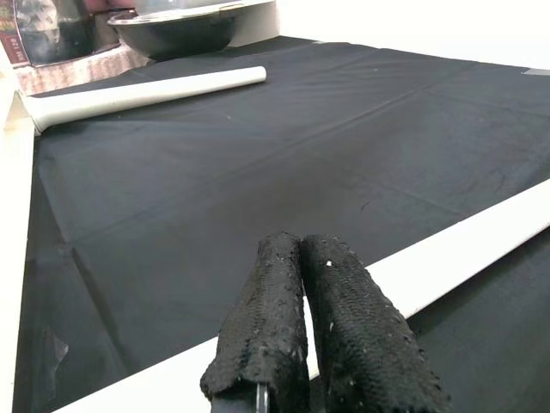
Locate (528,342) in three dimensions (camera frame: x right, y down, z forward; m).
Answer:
(0.136, 0.074, 0.188)

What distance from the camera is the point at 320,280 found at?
0.253 ft

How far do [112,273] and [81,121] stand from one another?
0.362 m

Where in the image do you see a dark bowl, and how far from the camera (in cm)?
(172,25), 82.5 cm

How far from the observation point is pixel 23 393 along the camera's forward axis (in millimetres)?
184

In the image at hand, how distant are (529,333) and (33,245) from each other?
0.356 metres

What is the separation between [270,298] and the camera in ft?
0.220

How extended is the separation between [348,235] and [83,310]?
194mm

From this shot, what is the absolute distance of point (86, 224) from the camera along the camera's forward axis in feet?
1.018

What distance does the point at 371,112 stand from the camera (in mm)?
489

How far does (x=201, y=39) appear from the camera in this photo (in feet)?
2.878

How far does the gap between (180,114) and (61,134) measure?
0.166 metres

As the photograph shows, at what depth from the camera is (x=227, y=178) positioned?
1.192 ft

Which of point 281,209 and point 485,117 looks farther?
point 485,117

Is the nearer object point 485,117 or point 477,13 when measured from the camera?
point 485,117

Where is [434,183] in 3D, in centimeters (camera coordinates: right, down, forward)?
(14.7, -2.1, 32.7)

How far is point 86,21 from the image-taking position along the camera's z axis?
907mm

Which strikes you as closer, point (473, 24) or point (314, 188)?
point (314, 188)
